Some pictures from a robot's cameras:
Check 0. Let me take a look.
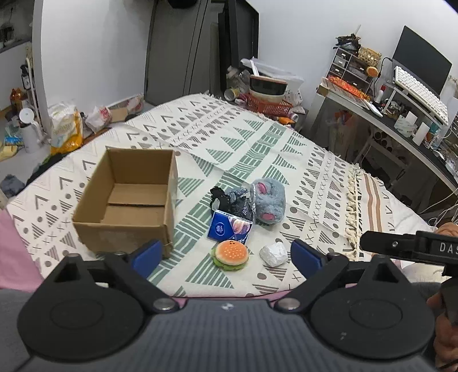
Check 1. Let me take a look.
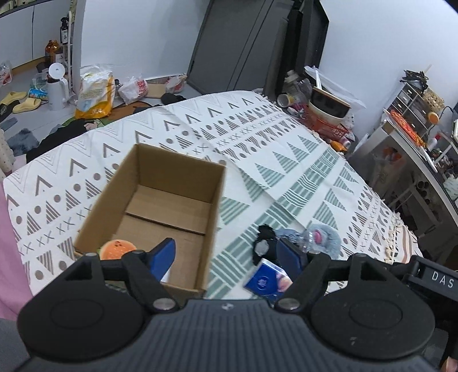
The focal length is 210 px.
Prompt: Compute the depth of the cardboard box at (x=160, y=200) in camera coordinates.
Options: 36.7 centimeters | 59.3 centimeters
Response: 36.7 centimeters

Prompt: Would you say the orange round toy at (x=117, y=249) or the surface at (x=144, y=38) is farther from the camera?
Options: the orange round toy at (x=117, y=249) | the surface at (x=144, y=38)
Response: the surface at (x=144, y=38)

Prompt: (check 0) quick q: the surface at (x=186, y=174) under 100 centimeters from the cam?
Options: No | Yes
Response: Yes

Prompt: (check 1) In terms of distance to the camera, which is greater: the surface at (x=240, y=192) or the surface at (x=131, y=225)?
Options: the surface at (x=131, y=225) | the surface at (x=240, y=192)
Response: the surface at (x=240, y=192)

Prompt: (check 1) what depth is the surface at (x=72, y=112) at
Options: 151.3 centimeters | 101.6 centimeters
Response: 101.6 centimeters

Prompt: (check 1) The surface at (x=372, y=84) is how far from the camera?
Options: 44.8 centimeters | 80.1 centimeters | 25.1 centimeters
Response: 80.1 centimeters

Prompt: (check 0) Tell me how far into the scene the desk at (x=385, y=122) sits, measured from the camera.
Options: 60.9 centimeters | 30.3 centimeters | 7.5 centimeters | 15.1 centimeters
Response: 60.9 centimeters

